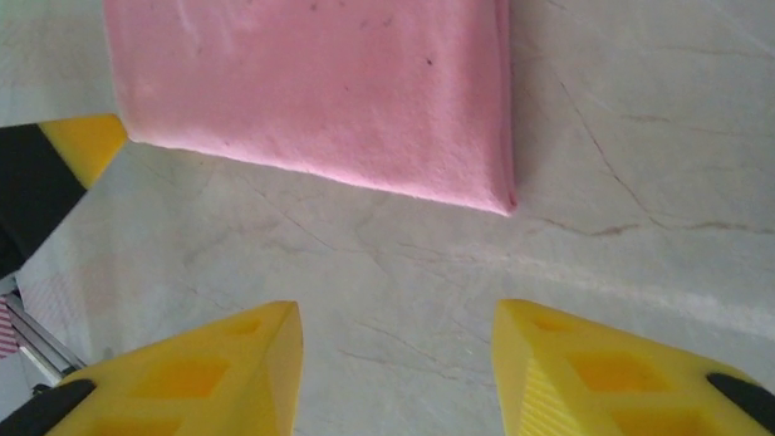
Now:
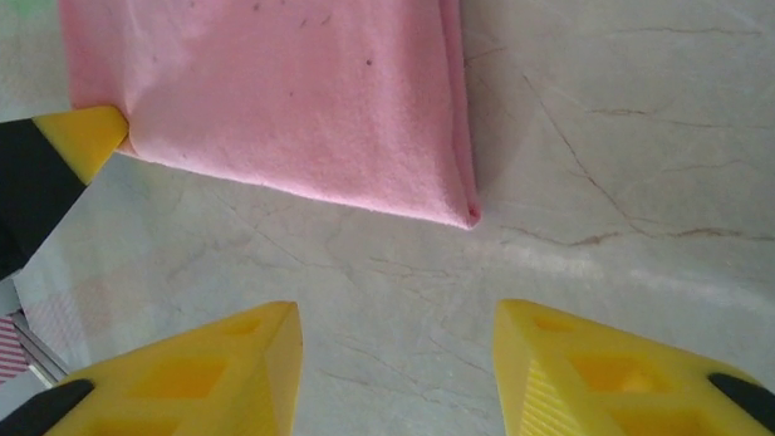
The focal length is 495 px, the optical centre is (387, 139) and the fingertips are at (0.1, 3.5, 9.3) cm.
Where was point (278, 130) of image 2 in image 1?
[330, 121]
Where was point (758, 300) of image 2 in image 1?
[759, 287]
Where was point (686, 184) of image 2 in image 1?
[701, 183]
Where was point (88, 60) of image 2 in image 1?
[125, 46]
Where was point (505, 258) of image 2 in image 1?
[531, 245]
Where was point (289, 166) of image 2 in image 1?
[339, 155]
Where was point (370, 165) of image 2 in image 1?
[422, 155]
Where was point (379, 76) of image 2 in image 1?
[440, 74]
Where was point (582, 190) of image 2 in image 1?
[607, 186]
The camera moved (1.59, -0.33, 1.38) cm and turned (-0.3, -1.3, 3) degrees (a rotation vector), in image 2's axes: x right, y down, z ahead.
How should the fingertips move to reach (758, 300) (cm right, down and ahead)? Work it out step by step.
Match in image 1: (759, 287)
Lens distortion: small
With the camera's turn undone = (759, 287) rotated by (0.3, 1.3, -3) degrees = (784, 267)
Shift in y = 267 - 300 = -33 px
Pixels from centre = 267 - 139 = 128 px
Depth = (focal length × move down - pixels from centre × move ahead) / shift = (495 × (-0.33) - 128 × 1.38) / (-33) = (-163.35 - 176.64) / (-33) = -339.99 / (-33) = 10.3 cm
Right of the camera = (x - centre x) × depth / focal length = (758 - 387) × 10.3 / 495 = 7.7 cm
Down from the camera = (y - centre y) × depth / focal length = (300 - 139) × 10.3 / 495 = 3.4 cm
From the fingertips = (right, down, depth) - fingertips = (7.7, 3.4, 10.3) - (0.1, 3.5, 9.3) = (7.6, -0.1, 1.0) cm
Between the fingers? no
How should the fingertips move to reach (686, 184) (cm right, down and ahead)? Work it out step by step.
Match in image 1: (701, 183)
Lens distortion: small
With the camera's turn undone = (701, 183) rotated by (0.3, 1.3, -3) degrees = (719, 164)
Shift in x = 719 - 686 = 33 px
Pixels from centre = 719 - 387 = 332 px
Depth = (focal length × move right - pixels from centre × move ahead) / shift = (495 × 1.59 - 332 × 1.38) / 33 = (787.05 - 458.16) / 33 = 328.89 / 33 = 10.0 cm
Right of the camera = (x - centre x) × depth / focal length = (686 - 387) × 10.0 / 495 = 6.0 cm
Down from the camera = (y - centre y) × depth / focal length = (184 - 139) × 10.0 / 495 = 0.9 cm
From the fingertips = (right, down, depth) - fingertips = (6.0, 0.9, 10.0) - (0.1, 3.5, 9.3) = (5.9, -2.6, 0.7) cm
Between the fingers? no
